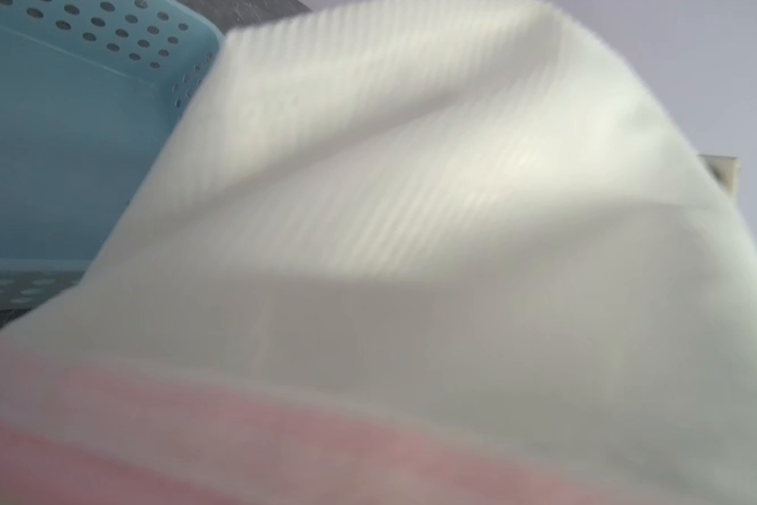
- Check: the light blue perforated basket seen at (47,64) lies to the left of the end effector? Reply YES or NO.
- YES
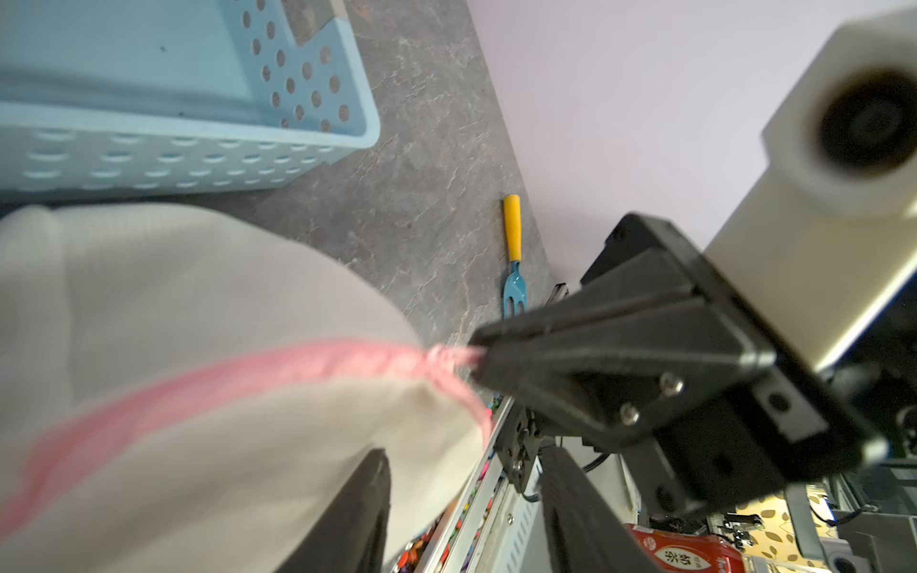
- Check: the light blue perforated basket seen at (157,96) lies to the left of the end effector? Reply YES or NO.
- YES
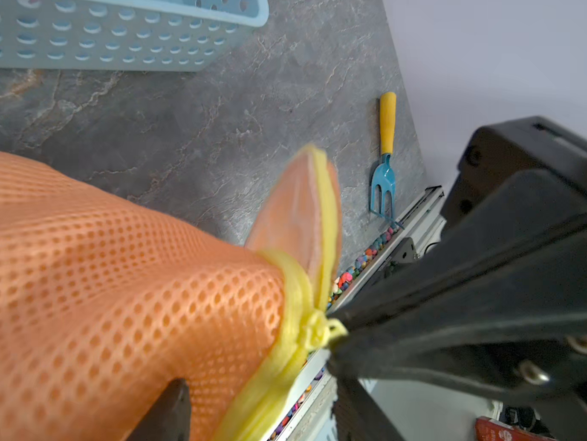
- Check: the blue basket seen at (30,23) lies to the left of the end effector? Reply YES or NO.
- YES
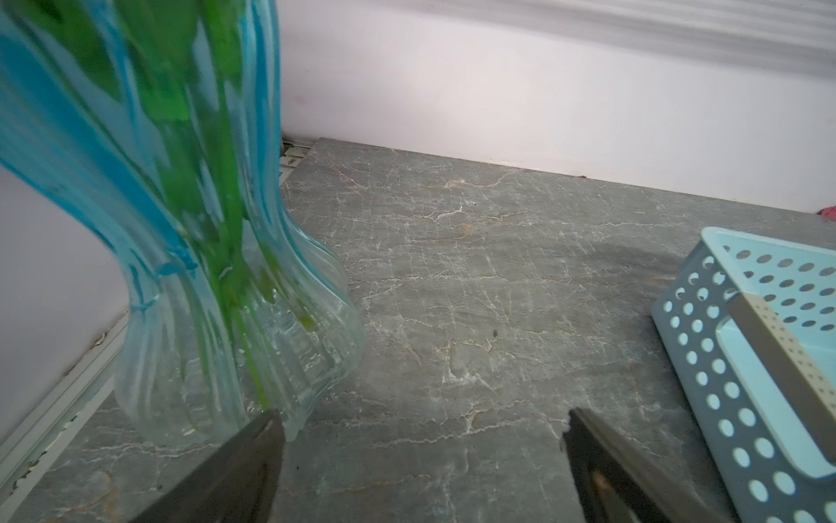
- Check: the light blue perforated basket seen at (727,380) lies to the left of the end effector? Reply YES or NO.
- NO
